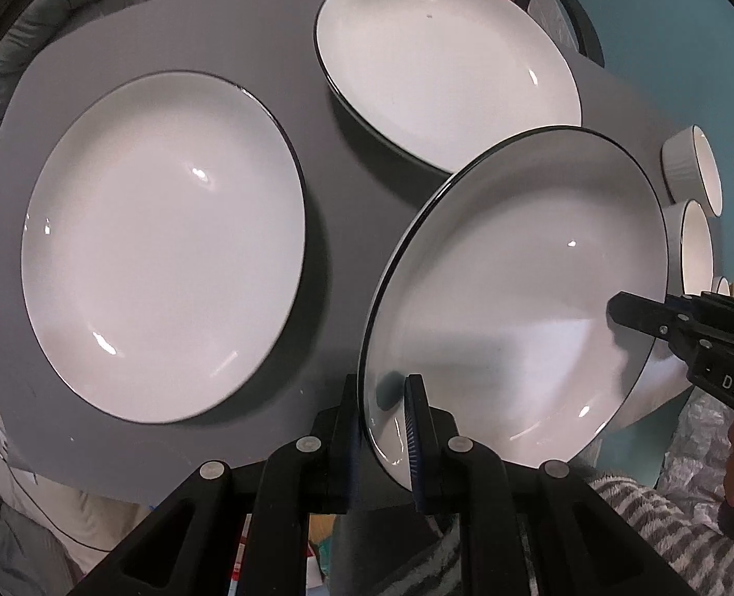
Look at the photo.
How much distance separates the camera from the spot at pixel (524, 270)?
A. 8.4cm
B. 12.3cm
B.
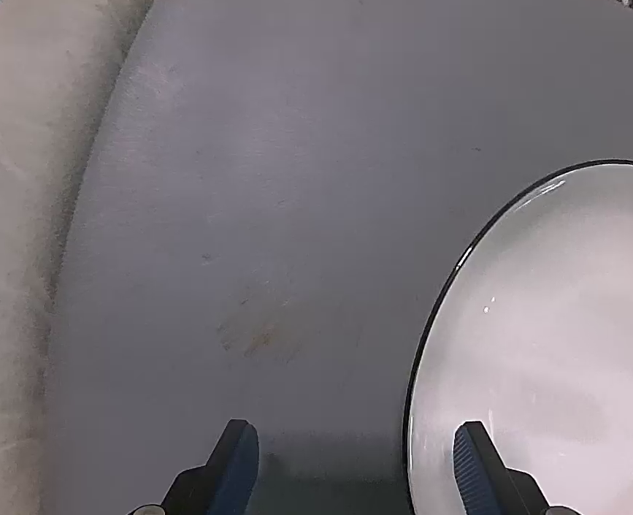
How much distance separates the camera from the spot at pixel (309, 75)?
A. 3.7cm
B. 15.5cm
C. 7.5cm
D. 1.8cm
B.
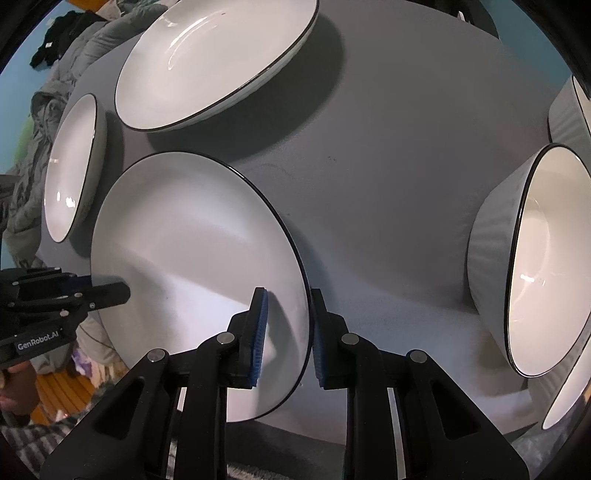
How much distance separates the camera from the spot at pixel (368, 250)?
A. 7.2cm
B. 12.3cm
B.
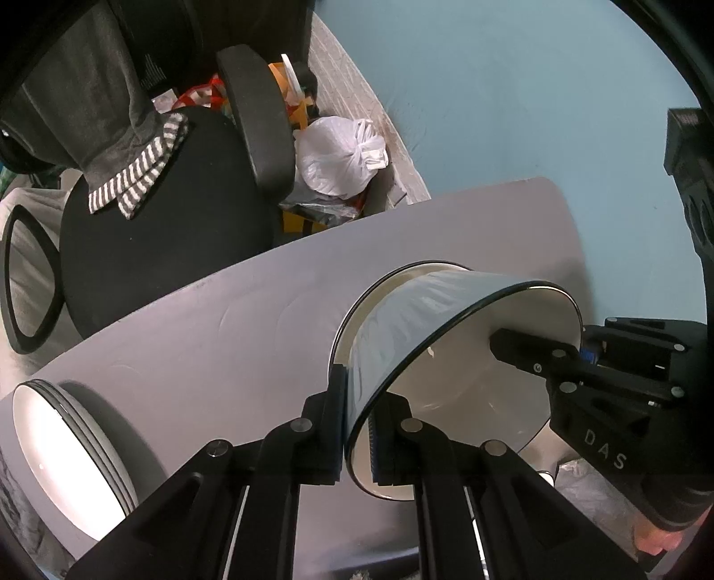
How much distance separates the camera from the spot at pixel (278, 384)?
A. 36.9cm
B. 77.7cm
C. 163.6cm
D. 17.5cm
D.
